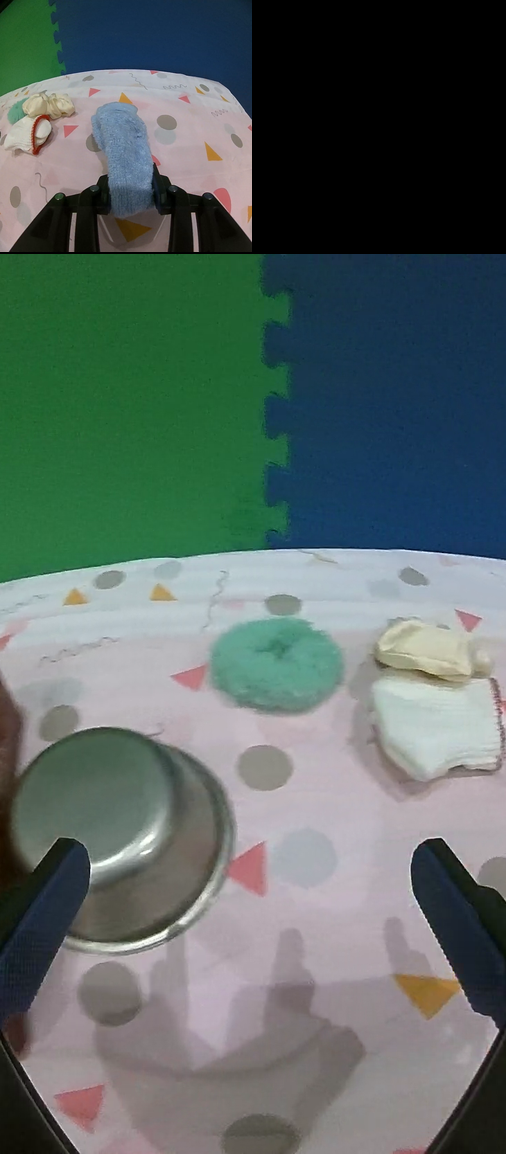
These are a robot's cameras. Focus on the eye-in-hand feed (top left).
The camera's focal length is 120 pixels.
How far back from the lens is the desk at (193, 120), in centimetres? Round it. Approximately 17 centimetres.
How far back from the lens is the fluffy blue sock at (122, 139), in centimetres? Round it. Looks like 9 centimetres.
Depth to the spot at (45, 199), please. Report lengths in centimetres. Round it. Somewhere near 9 centimetres.
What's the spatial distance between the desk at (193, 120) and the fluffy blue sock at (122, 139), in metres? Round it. Estimated: 0.14 metres.
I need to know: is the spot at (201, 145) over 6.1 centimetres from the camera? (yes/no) yes
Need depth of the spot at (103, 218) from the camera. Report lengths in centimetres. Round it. About 9 centimetres from the camera.
